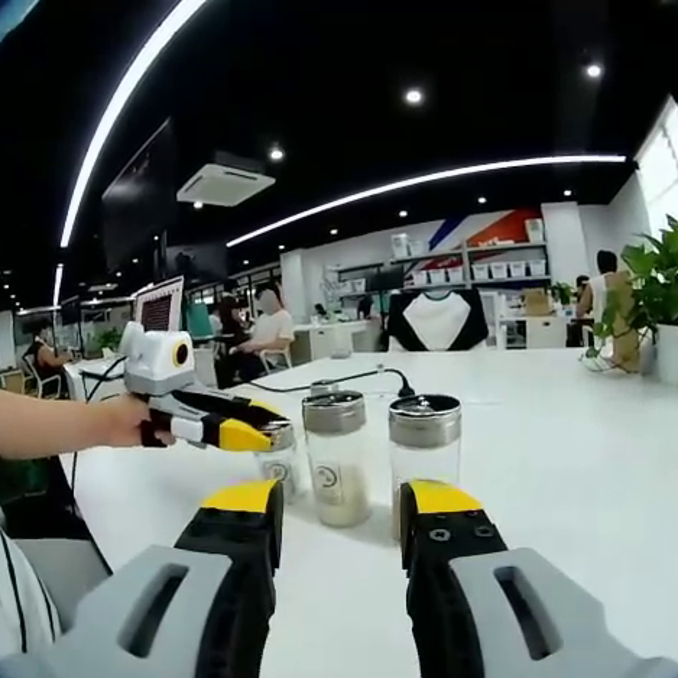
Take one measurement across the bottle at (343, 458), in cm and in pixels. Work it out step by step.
Real size ≈ 4.7 cm
Edge pixels: (310, 460), (365, 458)
Size in pixels = √((365 − 310)² + (460 − 458)²) = 55 px
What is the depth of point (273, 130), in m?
2.435
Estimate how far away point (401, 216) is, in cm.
507.0
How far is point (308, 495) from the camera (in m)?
0.305
